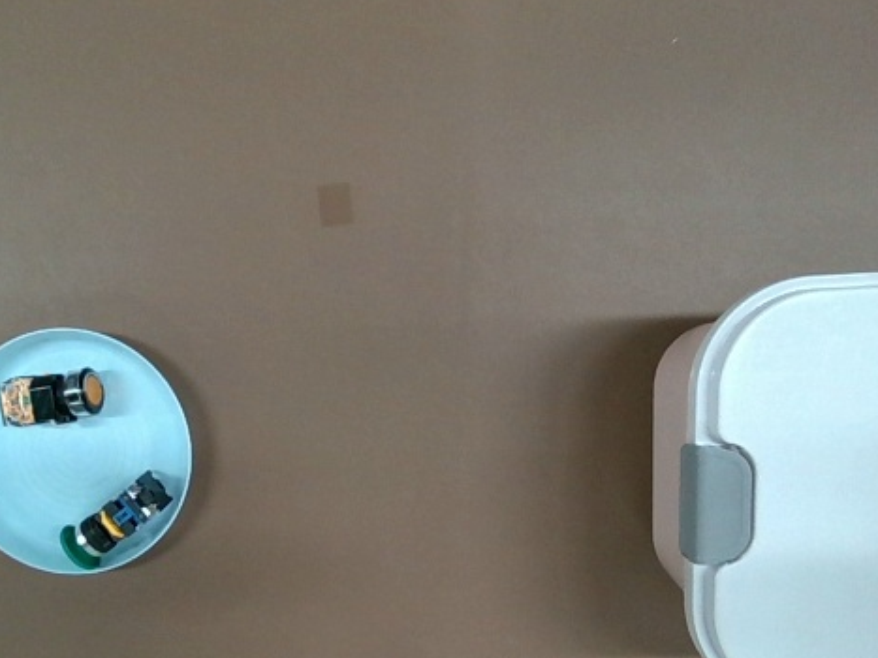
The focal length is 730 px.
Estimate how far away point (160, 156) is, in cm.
53.2
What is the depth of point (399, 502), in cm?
54.8
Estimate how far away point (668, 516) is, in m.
0.475
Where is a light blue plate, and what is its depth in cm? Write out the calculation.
Position in the image: (25, 484)
Endpoints: (69, 329), (69, 574)
Size in the image = 574 - 329 = 245 px
True size ≈ 18.4 cm
Depth = focal length · true size / size in the image = 730 · 18.4 / 245 = 54.8 cm
